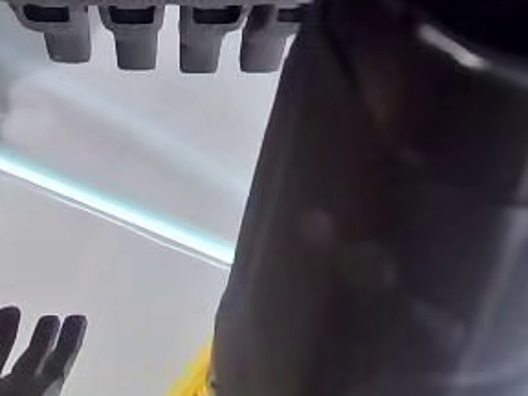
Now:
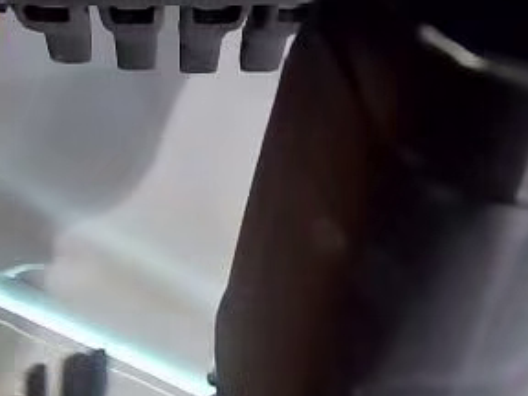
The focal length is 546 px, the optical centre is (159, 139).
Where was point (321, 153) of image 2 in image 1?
on the gripper
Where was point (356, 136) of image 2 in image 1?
on the gripper
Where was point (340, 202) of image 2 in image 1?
on the gripper
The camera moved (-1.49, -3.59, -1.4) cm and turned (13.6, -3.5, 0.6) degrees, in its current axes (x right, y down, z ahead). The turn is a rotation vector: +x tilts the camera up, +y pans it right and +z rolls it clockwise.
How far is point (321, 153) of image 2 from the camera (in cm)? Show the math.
Same point in image 1: it moves with the camera, so can't triangulate
Depth ≈ 5.1 cm
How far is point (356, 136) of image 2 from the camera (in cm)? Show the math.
Same point in image 1: it moves with the camera, so can't triangulate
Depth ≈ 4.8 cm
